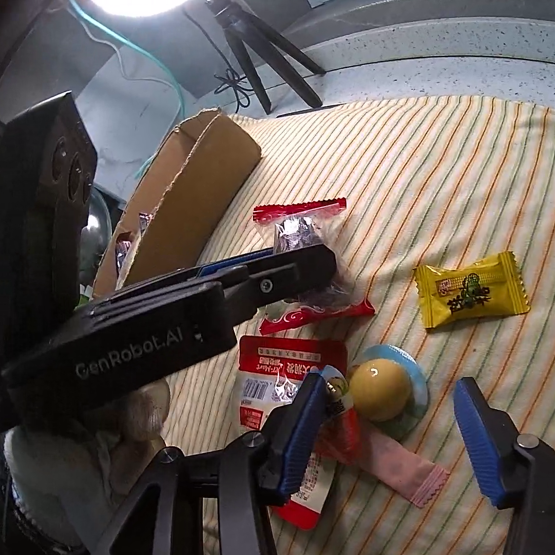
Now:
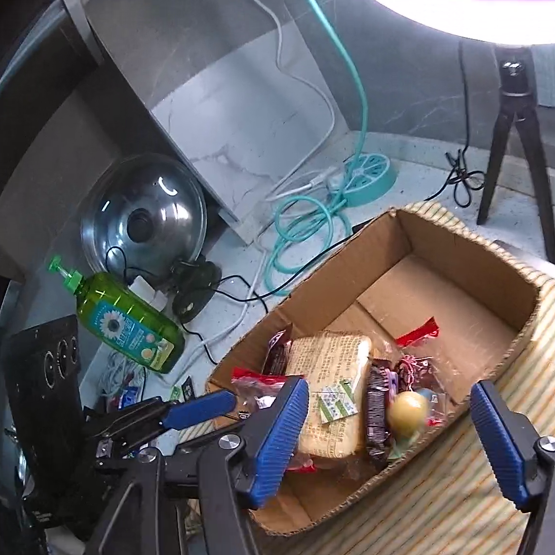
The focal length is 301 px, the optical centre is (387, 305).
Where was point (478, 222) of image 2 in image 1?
[267, 112]
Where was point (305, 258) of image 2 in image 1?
hidden
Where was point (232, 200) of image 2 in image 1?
[118, 188]
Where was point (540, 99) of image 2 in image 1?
[312, 3]
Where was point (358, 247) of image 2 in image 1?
[160, 162]
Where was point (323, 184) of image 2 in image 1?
hidden
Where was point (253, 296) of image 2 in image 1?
hidden
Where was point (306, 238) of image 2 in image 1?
hidden
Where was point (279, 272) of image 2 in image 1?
hidden
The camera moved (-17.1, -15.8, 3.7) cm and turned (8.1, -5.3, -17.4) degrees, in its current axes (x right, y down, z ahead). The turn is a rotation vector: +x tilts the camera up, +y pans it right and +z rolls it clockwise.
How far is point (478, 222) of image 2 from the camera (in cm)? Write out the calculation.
Match in image 1: (267, 112)
Lens distortion: too large to triangulate
Depth by eye ≈ 35.5 cm
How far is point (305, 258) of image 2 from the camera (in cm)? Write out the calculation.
Match in image 1: hidden, so can't triangulate
Depth by eye ≈ 43.5 cm
